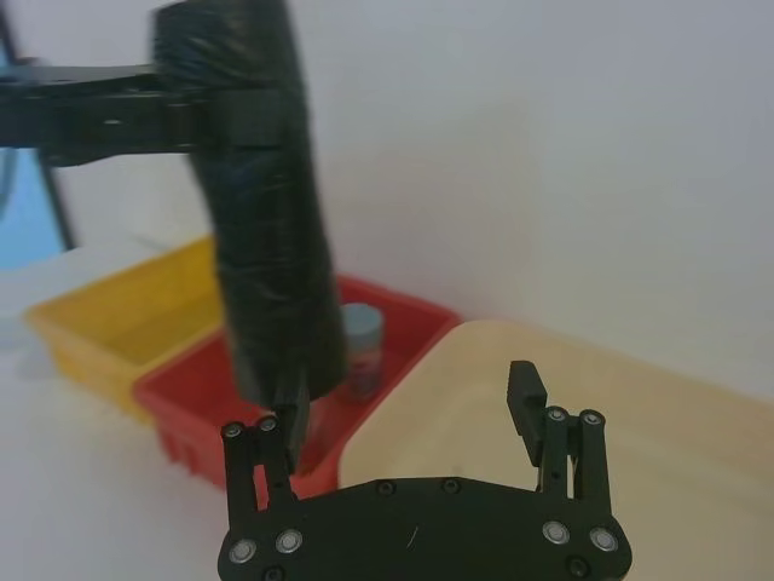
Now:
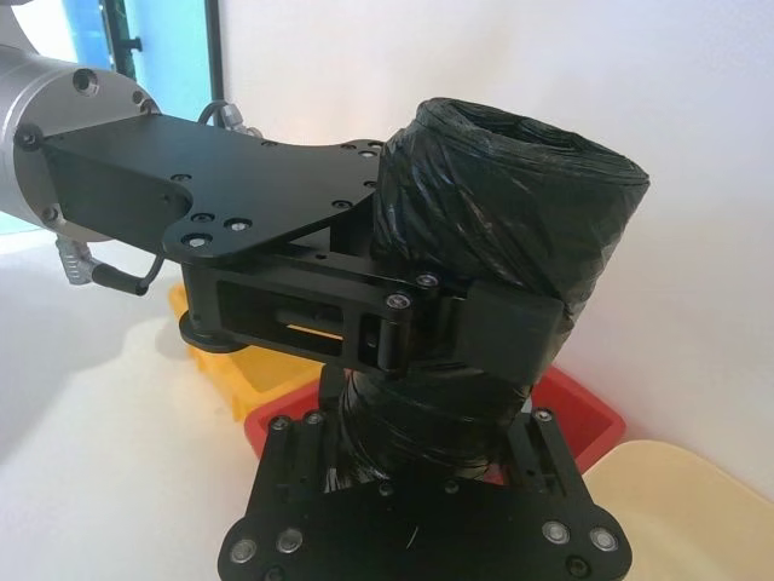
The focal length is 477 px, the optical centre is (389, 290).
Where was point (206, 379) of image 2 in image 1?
[84, 389]
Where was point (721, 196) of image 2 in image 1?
[466, 119]
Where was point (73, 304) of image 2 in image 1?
out of view
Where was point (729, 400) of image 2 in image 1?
[517, 270]
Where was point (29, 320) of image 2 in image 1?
out of view
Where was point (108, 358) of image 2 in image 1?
out of view
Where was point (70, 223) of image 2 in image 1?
out of view
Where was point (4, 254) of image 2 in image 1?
out of view
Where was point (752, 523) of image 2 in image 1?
[554, 354]
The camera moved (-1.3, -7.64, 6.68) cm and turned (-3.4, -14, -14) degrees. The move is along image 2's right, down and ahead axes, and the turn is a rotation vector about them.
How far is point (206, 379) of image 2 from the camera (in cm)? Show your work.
Match in image 1: (84, 389)
Lens distortion: small
Corrected for the turn = (84, 389) rotated by (3.4, 14, 14) degrees = (220, 296)
Disparity in y = 296 - 379 = -83 px
Pixels from centre = 296 - 290 = 6 px
Depth = (focal length * move down - pixels from centre * move ahead) / disparity = (477 * (-7.64) - 6 * 6.68) / (-83) = (-3644.28 - 40.08) / (-83) = -3684.36 / (-83) = 44.4 cm
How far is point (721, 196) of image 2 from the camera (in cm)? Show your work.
Match in image 1: (466, 119)
Lens distortion: small
Corrected for the turn = (466, 119) rotated by (3.4, 14, 14) degrees = (644, 112)
Disparity in y = 112 - 196 = -84 px
Pixels from centre = 112 - 290 = -178 px
Depth = (focal length * move down - pixels from centre * move ahead) / disparity = (477 * (-7.64) - (-178) * 6.68) / (-84) = (-3644.28 - (-1189.04)) / (-84) = -2455.24 / (-84) = 29.2 cm
